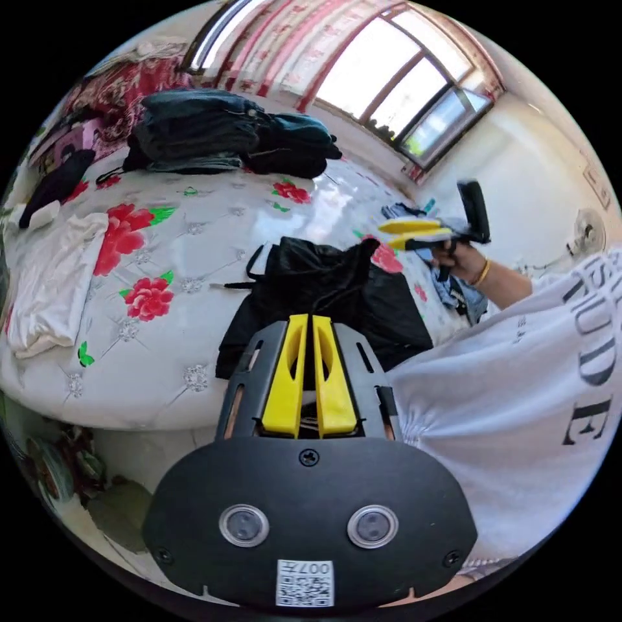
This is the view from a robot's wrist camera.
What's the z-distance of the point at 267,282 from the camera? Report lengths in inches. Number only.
10.7
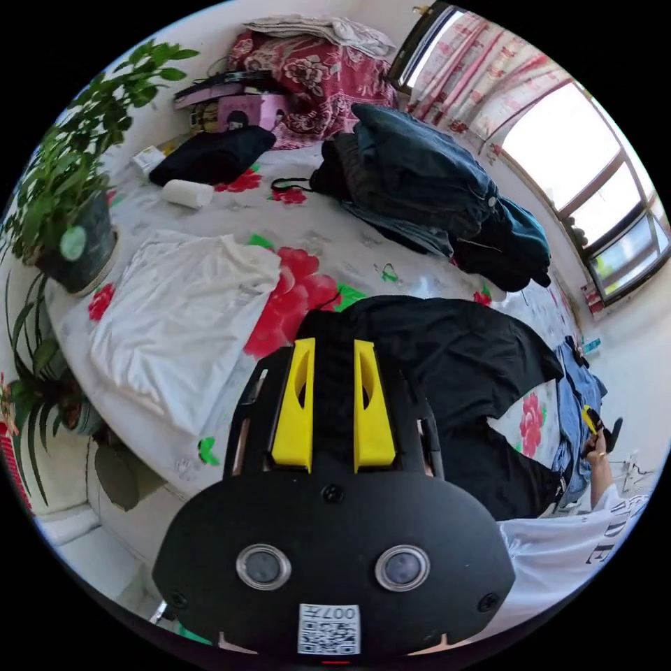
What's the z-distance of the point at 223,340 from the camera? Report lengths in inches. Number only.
8.2
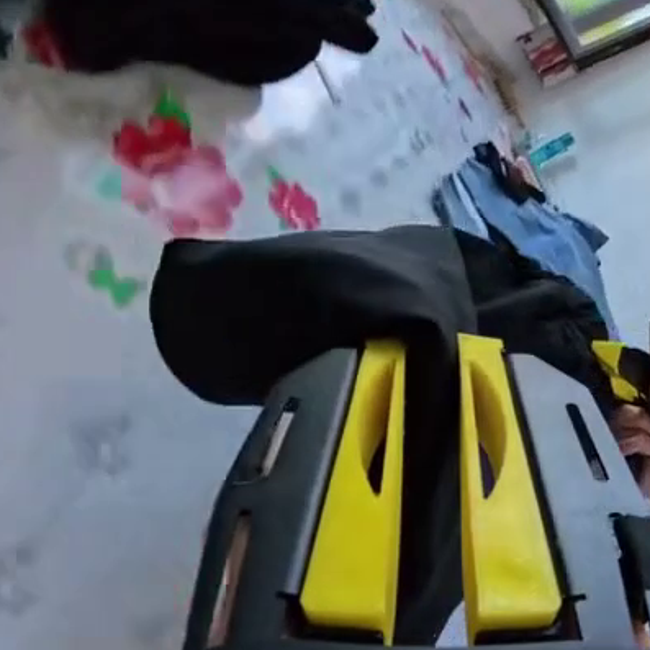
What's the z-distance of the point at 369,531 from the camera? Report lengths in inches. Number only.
2.8
